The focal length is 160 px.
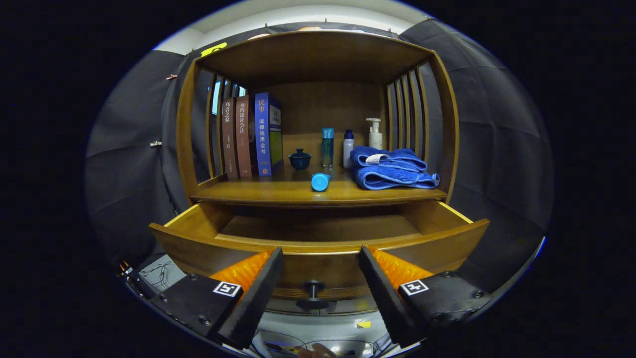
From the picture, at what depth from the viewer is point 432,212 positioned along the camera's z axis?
0.903ft

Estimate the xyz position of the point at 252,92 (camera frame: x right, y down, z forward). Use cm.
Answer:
(-28.2, -43.9, 51.6)

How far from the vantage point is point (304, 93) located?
1.713 ft

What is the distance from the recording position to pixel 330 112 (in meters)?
0.548

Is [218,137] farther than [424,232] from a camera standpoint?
Yes

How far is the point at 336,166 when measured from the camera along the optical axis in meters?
0.530

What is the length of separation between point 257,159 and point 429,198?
0.443 metres

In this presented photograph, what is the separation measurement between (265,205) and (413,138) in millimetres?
412

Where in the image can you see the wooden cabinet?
(318, 54)

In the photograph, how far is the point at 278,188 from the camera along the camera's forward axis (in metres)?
0.333

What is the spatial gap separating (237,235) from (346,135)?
452mm

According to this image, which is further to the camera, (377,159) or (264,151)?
(264,151)

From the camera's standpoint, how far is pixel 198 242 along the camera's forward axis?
13.6cm

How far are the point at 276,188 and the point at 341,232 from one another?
0.179 m

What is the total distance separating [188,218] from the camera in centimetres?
22.6

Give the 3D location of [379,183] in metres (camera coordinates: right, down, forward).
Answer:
(0.116, -0.005, 0.310)

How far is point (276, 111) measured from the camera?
1.543 ft

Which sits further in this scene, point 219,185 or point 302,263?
point 219,185
